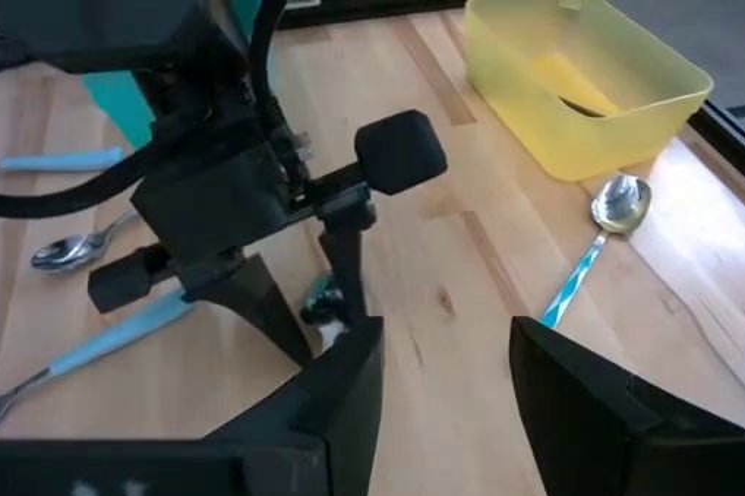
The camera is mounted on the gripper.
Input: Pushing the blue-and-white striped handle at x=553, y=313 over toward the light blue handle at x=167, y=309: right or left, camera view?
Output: Left
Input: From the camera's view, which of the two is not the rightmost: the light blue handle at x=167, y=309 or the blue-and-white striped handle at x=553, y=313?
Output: The light blue handle
